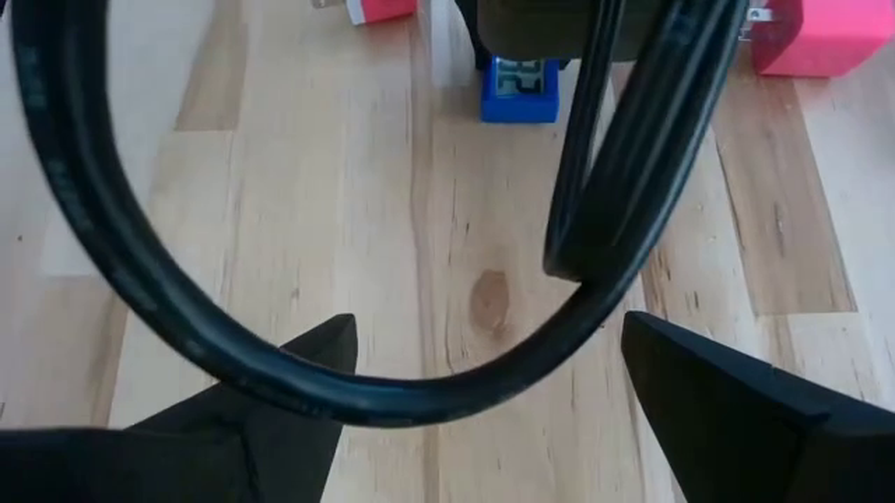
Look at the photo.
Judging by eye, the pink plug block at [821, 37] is 19 centimetres from the camera.
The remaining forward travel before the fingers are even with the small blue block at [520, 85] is 13 centimetres.
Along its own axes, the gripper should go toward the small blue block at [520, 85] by 2 centimetres to the right and 5 centimetres up.
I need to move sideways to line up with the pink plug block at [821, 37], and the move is 15 centimetres to the right.
